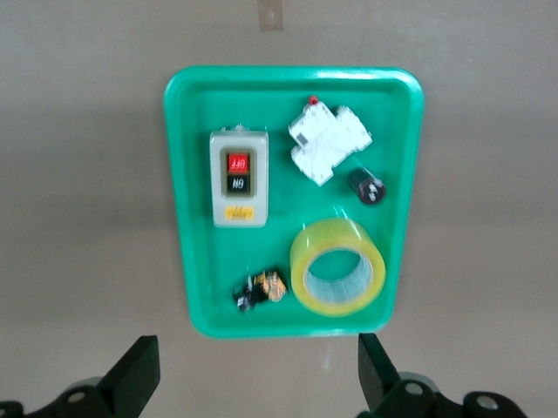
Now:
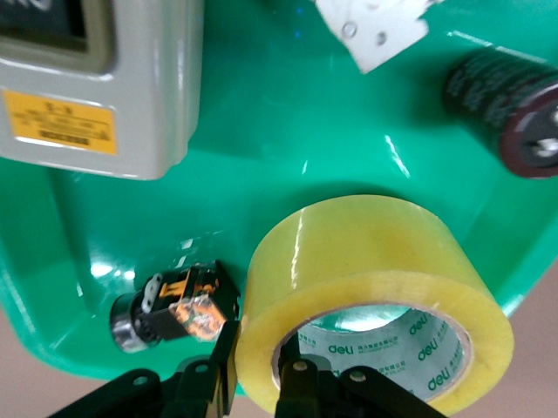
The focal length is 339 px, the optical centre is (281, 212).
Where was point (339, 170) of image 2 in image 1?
[319, 216]
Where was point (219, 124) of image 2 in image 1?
[272, 206]
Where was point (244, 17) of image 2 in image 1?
[279, 172]
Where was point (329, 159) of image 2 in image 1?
[314, 212]
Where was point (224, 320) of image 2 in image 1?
[283, 286]
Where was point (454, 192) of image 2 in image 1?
[365, 217]
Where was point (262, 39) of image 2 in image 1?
[285, 177]
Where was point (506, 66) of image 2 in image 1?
[359, 176]
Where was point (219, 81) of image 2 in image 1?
[272, 192]
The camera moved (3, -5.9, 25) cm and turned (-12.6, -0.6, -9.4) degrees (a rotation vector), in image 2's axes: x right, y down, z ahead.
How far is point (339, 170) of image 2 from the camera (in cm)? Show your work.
Same point in image 1: (319, 216)
Lens distortion: small
Without the rotation = (319, 216) rotated by (12.6, 0.6, 9.4) degrees = (328, 147)
Shift in y = 147 − 170 = -23 px
Pixels from centre = 147 − 212 = -65 px
Depth = (focal length × move down − pixels from centre × move ahead) / shift = (339 × (-5.9) − (-65) × 25) / (-23) = (-2000.1 − (-1625)) / (-23) = -375.1 / (-23) = 16.3 cm
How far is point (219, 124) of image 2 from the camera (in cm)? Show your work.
Same point in image 1: (272, 206)
Lens distortion: small
Without the rotation = (272, 206) rotated by (12.6, 0.6, 9.4) degrees = (283, 129)
Shift in x = 283 − 219 = 64 px
Pixels from centre = 283 − 281 = 2 px
Depth = (focal length × move right − pixels from centre × move ahead) / shift = (339 × 3 − 2 × 25) / 64 = (1017 − 50) / 64 = 967 / 64 = 15.1 cm
